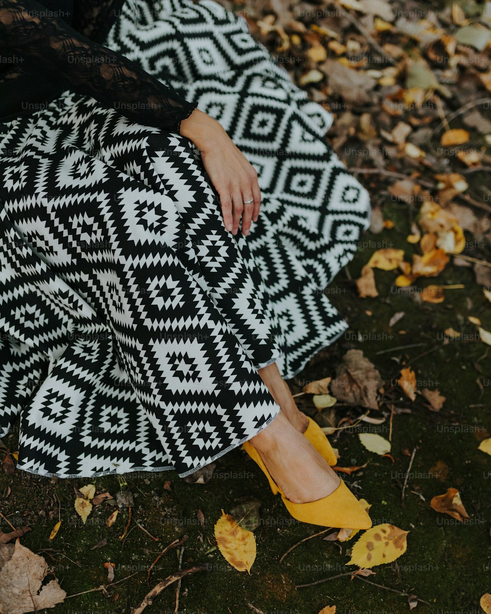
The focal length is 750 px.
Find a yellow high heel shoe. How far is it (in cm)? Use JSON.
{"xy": [321, 508], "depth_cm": 94.5}
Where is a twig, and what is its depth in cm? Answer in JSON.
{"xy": [392, 175], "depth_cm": 142.5}
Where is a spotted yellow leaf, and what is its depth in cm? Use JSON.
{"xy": [235, 543], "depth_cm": 98.2}
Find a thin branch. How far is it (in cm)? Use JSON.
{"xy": [392, 589], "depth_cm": 97.6}
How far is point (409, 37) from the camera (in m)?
1.666
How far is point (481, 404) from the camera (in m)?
1.155
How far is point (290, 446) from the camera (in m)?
0.950
